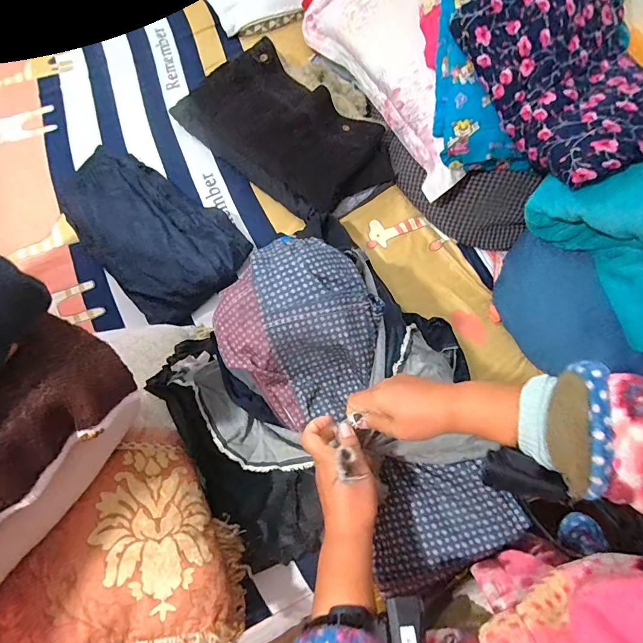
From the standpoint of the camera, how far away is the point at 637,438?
30.7 centimetres

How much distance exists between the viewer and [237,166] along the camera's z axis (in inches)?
44.96

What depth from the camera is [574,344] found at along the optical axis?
2.979ft

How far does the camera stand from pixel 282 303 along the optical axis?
21.93 inches

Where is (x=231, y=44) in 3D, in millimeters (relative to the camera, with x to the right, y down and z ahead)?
(-297, -913, 1328)

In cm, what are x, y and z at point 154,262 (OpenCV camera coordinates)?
(-40.1, -14.3, 96.9)

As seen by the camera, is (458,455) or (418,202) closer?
(458,455)

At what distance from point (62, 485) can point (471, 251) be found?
1001mm

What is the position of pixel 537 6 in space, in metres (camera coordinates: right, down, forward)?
(0.433, -0.632, 0.808)

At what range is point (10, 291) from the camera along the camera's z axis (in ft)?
1.387

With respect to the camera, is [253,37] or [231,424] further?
[253,37]

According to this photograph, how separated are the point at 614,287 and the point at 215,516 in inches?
35.34

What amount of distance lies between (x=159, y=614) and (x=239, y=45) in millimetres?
1522

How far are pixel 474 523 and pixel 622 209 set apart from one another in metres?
0.648

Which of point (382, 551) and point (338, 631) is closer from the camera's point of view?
point (338, 631)

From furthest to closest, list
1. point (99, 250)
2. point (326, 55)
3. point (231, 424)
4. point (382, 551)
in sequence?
point (326, 55) → point (99, 250) → point (231, 424) → point (382, 551)

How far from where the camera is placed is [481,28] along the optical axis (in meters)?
0.826

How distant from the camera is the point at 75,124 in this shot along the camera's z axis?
1.185 metres

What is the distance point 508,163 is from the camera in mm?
967

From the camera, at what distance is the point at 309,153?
3.434 ft

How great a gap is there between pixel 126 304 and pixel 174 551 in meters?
0.585

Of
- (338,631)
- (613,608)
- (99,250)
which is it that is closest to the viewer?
(613,608)

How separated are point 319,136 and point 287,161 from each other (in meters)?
0.104
